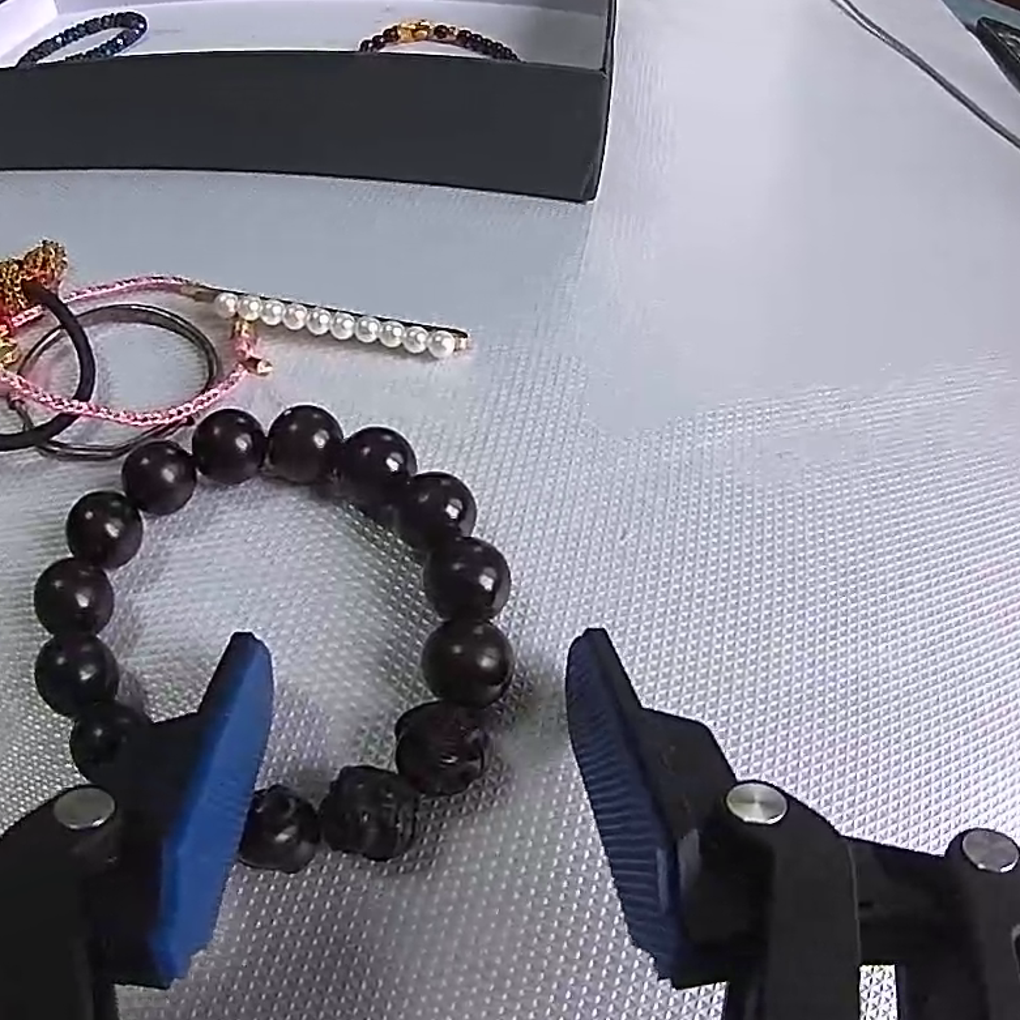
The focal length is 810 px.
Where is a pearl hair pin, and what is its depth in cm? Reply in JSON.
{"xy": [259, 312], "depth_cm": 17.9}
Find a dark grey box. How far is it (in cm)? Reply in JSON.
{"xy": [251, 71], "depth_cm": 20.1}
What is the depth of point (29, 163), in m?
0.242
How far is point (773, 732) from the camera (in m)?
0.119
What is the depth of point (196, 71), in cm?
20.3
